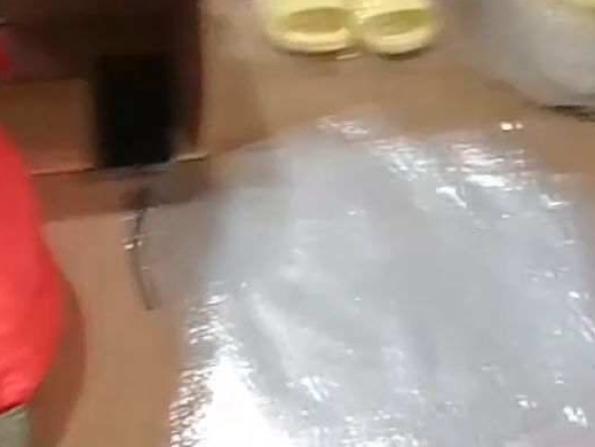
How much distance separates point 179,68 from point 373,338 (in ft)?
1.105

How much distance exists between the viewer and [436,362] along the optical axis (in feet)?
1.822

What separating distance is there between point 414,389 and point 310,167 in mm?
255

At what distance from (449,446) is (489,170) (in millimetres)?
305

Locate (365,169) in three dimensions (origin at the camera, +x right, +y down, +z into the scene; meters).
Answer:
(0.067, -0.053, 0.694)

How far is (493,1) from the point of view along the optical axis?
98.1cm

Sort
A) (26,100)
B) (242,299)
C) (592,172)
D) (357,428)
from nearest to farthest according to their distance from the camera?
(357,428) → (242,299) → (592,172) → (26,100)

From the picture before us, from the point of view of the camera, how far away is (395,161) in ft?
2.301

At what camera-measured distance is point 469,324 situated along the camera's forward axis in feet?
1.903

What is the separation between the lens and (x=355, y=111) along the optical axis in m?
0.811

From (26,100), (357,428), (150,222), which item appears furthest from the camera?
(26,100)

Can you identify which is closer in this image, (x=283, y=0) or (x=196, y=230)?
(x=196, y=230)

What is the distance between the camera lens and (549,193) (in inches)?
27.24

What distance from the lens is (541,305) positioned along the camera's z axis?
1.958ft

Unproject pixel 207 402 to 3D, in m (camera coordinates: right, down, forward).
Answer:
(-0.070, 0.139, 0.517)

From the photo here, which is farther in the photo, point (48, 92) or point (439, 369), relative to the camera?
point (48, 92)

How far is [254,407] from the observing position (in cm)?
51.8

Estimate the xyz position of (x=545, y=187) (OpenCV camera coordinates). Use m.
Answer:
(0.244, -0.034, 0.697)

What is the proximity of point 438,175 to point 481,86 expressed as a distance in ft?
0.614

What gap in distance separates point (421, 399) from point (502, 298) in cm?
12.8

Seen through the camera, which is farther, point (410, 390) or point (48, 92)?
point (48, 92)

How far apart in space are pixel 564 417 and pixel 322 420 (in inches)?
7.14

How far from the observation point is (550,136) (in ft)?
2.529
